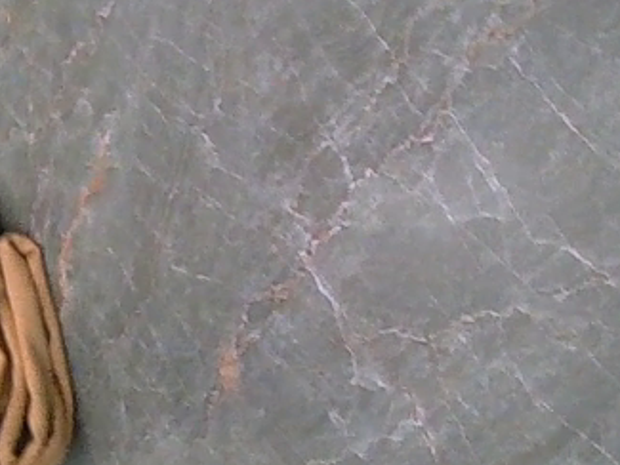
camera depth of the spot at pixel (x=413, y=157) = 7.9 in
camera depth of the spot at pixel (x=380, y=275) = 8.5 in
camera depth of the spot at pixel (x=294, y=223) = 9.3 in
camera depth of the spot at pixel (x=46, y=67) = 12.7 in
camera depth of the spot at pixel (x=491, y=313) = 7.5 in
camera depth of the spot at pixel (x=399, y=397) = 8.6 in
